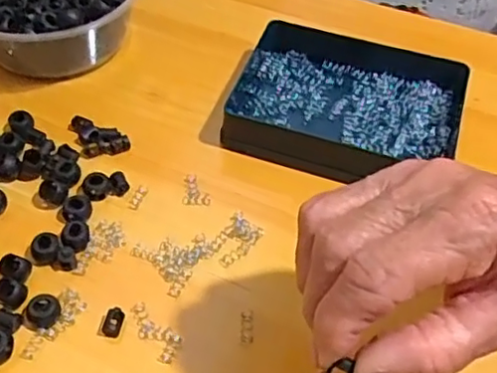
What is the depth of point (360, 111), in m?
0.398
